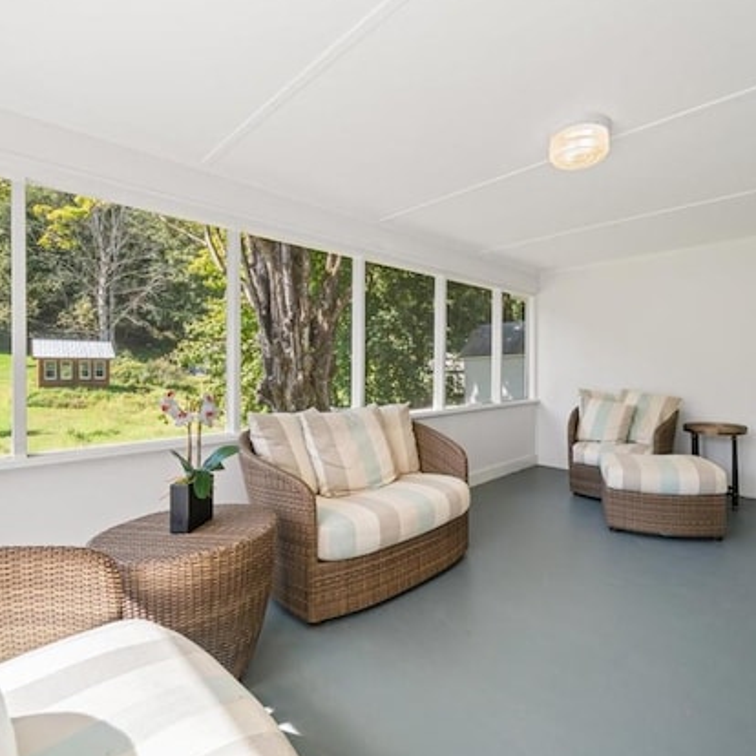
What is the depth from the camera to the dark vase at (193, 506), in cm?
179.5
